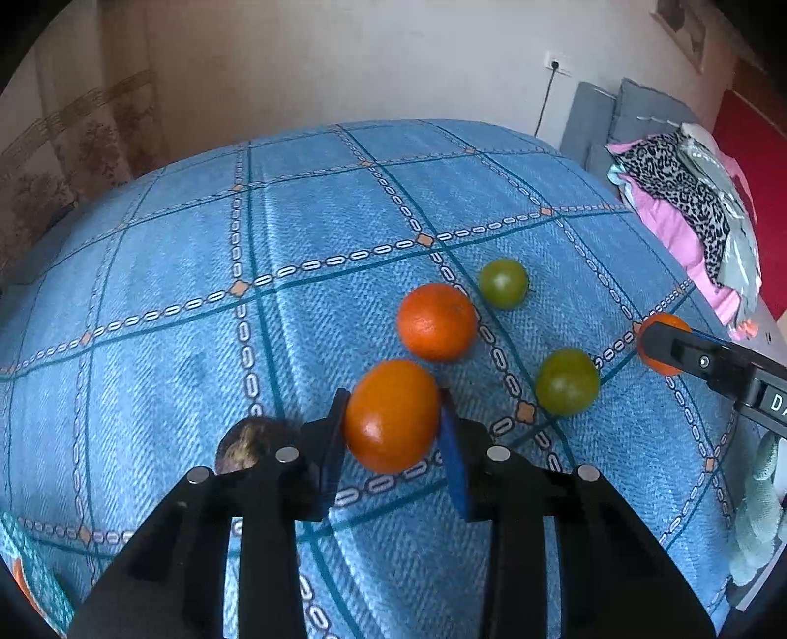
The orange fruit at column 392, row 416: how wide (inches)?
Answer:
1.3
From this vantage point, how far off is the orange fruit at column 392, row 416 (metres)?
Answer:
0.093
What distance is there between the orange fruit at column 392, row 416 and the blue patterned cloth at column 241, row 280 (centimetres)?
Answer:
13.0
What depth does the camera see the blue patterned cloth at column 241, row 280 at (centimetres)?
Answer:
16.7
